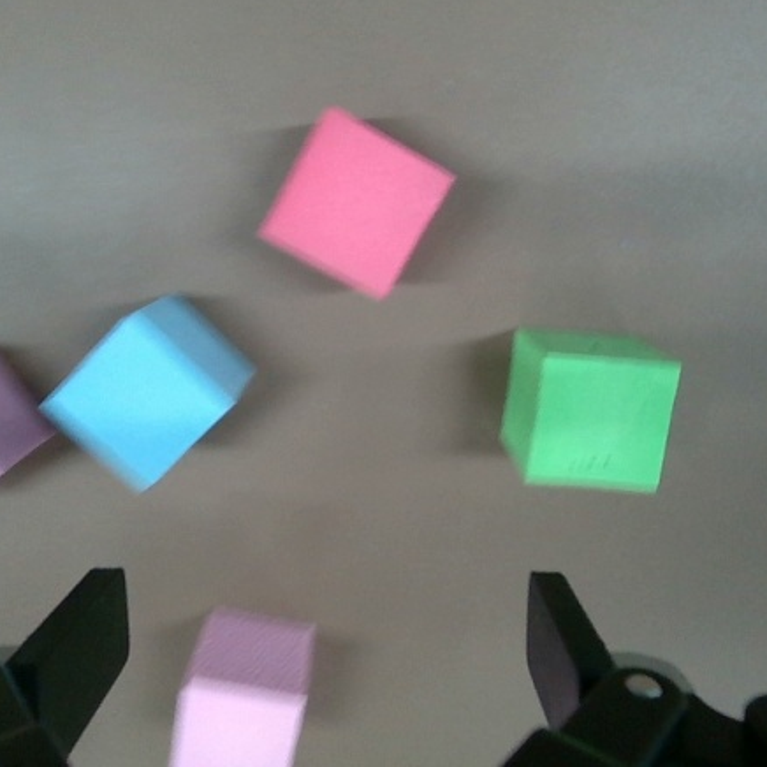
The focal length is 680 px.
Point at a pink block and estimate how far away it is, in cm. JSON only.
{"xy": [354, 208], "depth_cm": 28.3}
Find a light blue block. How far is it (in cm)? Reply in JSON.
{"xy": [162, 379], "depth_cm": 30.0}
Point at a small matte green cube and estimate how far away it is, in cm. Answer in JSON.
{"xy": [588, 405], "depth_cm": 30.4}
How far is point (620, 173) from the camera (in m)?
0.34
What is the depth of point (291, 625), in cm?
39.9
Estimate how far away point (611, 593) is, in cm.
39.1
